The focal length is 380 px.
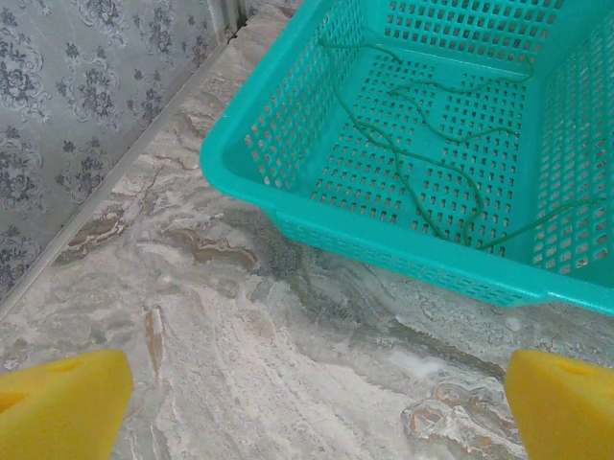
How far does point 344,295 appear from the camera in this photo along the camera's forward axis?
0.29 metres

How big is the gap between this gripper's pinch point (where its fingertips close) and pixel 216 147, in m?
0.17

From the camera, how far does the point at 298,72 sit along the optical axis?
0.984 feet

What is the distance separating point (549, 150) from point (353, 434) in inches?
11.17

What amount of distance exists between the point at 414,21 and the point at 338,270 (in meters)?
0.30

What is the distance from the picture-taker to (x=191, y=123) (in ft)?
1.27

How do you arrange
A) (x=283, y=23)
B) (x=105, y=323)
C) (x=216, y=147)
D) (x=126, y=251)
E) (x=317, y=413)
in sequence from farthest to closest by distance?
(x=283, y=23), (x=126, y=251), (x=105, y=323), (x=317, y=413), (x=216, y=147)

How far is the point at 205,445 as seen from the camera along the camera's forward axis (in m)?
0.24

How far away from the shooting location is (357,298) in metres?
0.29

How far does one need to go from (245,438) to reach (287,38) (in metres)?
0.28

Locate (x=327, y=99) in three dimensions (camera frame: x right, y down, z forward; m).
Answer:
(0.015, -0.128, 0.365)

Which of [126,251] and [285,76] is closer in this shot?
[285,76]

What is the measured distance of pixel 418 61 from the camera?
427 mm

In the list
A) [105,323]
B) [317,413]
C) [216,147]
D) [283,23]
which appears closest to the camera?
[216,147]

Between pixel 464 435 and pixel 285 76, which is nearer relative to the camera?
pixel 464 435

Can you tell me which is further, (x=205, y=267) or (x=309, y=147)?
(x=309, y=147)

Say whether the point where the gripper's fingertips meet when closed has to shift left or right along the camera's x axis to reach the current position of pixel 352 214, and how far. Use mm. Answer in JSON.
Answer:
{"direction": "right", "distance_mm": 20}

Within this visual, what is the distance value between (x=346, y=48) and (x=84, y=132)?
0.28m

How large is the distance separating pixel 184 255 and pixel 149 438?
132 millimetres

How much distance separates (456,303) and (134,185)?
29.6 centimetres

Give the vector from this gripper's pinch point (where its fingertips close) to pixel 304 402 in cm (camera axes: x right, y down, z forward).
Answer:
(-0.6, 8.0, 15.6)

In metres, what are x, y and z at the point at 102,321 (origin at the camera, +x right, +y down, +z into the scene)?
(-0.157, 0.068, 0.280)

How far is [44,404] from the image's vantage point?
0.07 metres

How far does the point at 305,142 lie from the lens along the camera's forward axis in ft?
1.10

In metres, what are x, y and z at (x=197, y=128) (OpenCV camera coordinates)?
(-0.117, -0.104, 0.383)

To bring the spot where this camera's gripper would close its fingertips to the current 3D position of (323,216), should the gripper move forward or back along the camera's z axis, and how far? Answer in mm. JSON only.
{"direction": "forward", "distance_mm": 106}

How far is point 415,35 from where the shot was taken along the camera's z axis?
1.404ft
